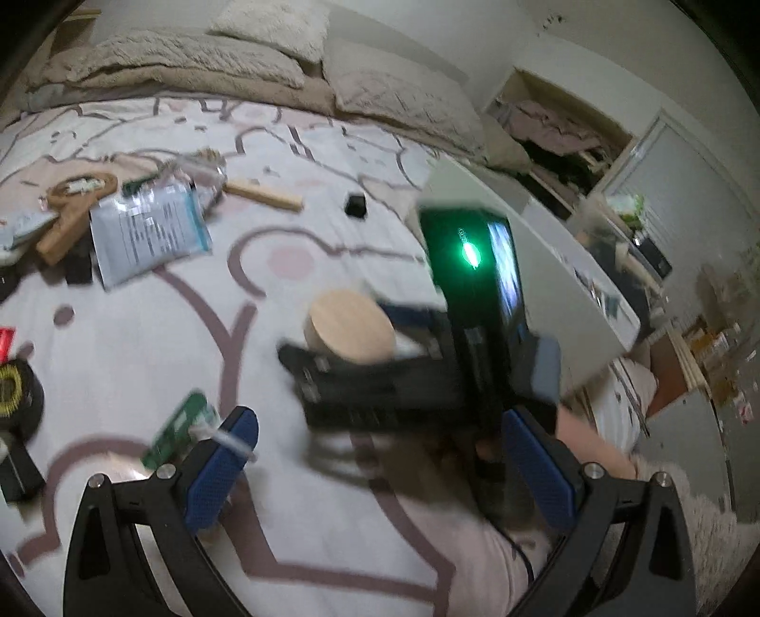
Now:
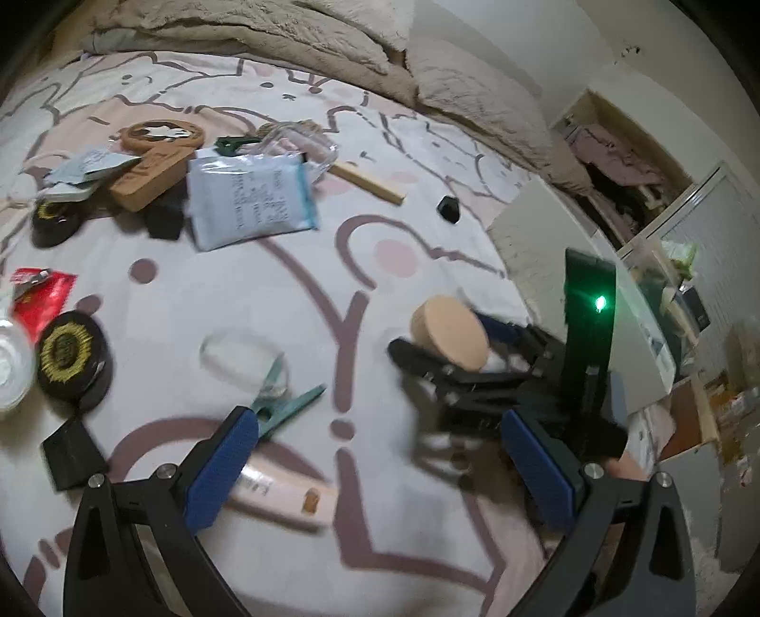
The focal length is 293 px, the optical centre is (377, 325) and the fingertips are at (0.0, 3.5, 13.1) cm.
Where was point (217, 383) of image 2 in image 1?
[120, 404]
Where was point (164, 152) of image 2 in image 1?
[76, 206]
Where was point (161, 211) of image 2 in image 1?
[75, 260]
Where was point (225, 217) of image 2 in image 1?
[123, 255]
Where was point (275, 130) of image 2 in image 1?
[171, 165]
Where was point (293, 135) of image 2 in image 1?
[187, 167]
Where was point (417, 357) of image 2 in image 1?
[297, 357]
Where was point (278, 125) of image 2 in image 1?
[179, 158]
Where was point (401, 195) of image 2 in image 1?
[297, 201]
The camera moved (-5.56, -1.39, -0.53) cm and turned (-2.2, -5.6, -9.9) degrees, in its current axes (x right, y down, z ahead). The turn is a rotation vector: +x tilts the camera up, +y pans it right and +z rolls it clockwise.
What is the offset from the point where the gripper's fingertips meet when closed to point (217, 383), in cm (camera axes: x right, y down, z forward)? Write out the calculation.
In image 1: (120, 404)
Lens distortion: too large to triangulate
Depth ≈ 12.9 cm
Right of the camera ≈ -8.0 cm
Down from the camera ≈ 2.9 cm
Offset = (right, down, depth) − fingertips = (-8.0, 2.9, 12.9) − (0.0, 3.5, 13.1) = (-8.0, -0.6, -0.2) cm
Between the fingers? no
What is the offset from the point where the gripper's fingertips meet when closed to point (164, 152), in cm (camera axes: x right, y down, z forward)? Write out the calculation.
In image 1: (76, 206)
Lens distortion: too large to triangulate
Depth ≈ 15.2 cm
Right of the camera ≈ -16.7 cm
Down from the camera ≈ -13.6 cm
Offset = (right, down, depth) − fingertips = (-16.7, -13.6, 15.2) − (0.0, 3.5, 13.1) = (-16.7, -17.1, 2.1) cm
Between the fingers? no
